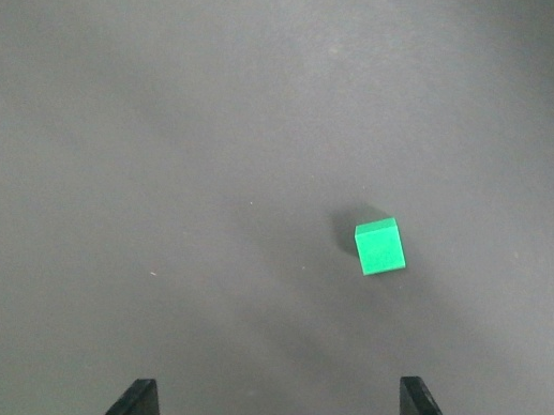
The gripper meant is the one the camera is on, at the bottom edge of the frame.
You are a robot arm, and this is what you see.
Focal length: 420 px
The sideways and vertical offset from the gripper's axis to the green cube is 7.0 centimeters to the right and 5.4 centimeters up.
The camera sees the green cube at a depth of 34.6 centimeters.
